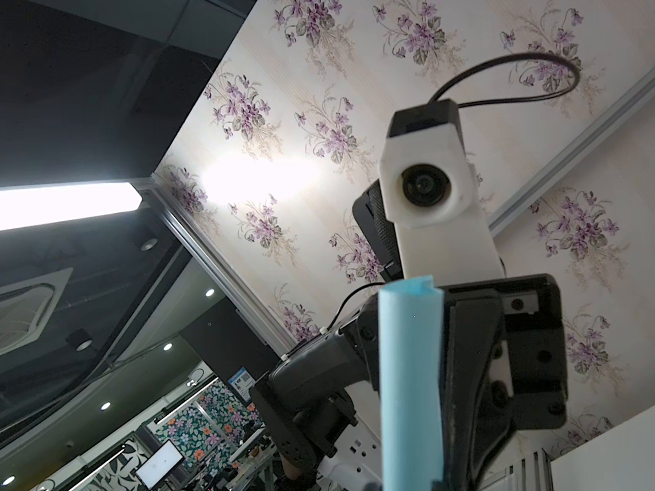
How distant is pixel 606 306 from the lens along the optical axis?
0.59 m

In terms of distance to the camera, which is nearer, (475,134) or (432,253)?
(432,253)

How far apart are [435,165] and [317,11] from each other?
25.67 inches

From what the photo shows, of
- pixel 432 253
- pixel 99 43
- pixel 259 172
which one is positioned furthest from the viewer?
pixel 99 43

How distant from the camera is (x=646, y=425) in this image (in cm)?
51.3

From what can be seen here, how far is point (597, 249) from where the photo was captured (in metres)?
0.58

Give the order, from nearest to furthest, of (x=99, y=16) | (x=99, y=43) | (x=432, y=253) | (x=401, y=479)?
(x=401, y=479)
(x=432, y=253)
(x=99, y=16)
(x=99, y=43)

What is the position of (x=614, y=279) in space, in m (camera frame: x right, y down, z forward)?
(0.485, 0.052, 0.578)

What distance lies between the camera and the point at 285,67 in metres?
0.75

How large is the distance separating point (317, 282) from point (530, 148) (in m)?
0.47

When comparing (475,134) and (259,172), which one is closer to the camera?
(475,134)

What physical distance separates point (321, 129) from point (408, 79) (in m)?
0.18

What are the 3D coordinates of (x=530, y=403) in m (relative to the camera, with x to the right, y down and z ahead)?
(0.097, 0.070, 0.166)

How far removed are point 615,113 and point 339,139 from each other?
1.473 feet

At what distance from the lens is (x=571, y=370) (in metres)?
0.63

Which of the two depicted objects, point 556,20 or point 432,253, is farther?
point 556,20

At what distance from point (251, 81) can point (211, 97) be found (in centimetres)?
9.3

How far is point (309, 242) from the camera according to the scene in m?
0.81

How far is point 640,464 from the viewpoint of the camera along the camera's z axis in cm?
46.8

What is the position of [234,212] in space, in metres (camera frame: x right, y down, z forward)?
(-0.182, -0.060, 0.864)

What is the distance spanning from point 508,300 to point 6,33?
283.2cm

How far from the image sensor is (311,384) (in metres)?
0.41

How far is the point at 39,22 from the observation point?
92.77 inches
